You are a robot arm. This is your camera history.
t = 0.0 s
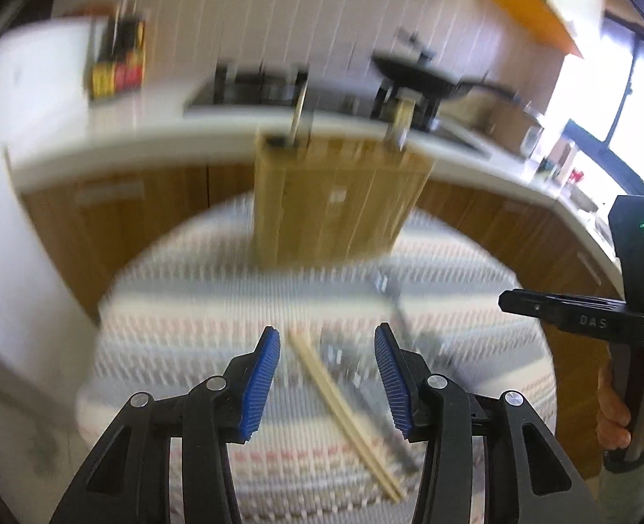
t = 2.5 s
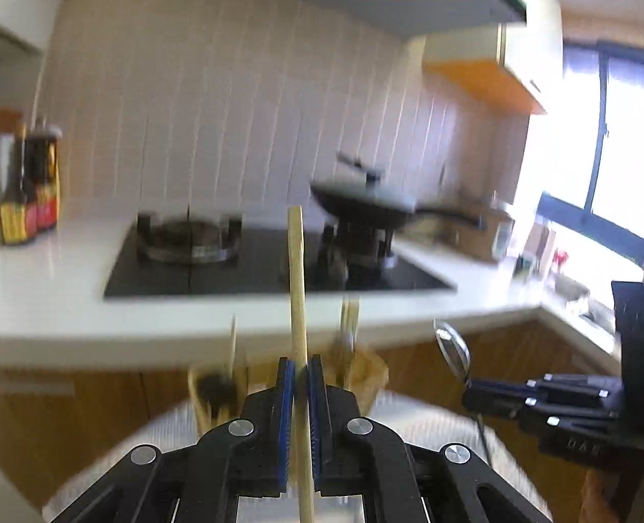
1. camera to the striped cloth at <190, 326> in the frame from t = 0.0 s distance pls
243 mm
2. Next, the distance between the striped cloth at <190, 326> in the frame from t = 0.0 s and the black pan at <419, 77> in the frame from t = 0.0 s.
705 mm
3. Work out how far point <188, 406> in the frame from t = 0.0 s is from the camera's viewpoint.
64 mm
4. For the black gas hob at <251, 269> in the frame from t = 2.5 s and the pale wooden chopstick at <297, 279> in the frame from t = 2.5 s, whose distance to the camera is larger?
the black gas hob
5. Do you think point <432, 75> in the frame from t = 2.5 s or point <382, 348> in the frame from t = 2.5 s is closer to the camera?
point <382, 348> in the frame from t = 2.5 s
